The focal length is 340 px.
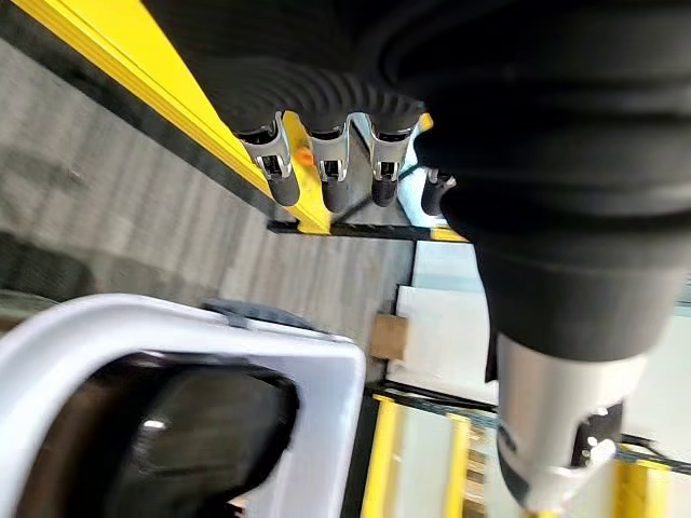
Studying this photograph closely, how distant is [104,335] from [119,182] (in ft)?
1.870

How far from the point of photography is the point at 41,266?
51.2 centimetres

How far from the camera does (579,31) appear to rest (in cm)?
4.1

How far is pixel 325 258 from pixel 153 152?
706 millimetres

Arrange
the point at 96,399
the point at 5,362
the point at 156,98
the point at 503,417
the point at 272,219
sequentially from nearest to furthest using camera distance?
the point at 503,417, the point at 5,362, the point at 96,399, the point at 156,98, the point at 272,219

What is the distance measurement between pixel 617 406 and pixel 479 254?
0.037 m

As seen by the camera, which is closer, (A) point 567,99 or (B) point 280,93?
(A) point 567,99

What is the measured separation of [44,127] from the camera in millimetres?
499

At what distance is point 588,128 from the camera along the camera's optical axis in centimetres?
4.5

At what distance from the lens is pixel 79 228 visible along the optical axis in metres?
0.553

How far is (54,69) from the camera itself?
19.74 inches

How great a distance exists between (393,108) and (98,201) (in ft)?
2.173

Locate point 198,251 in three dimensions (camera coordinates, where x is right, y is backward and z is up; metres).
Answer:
(-0.352, -0.769, 0.060)

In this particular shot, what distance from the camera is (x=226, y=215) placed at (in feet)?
2.735

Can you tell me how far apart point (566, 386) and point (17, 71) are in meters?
0.716

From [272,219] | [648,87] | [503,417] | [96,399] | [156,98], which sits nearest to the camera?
[648,87]

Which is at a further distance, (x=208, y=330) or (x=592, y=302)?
(x=208, y=330)

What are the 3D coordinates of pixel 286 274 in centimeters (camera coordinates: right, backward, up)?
(-21.2, -107.3, 1.2)

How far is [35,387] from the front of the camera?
141 millimetres

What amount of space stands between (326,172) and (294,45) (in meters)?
0.102

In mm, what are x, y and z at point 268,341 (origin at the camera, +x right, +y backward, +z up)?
(-72, -285, -54)

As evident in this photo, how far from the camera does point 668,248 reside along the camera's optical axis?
0.047 m

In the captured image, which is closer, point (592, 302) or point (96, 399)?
point (592, 302)
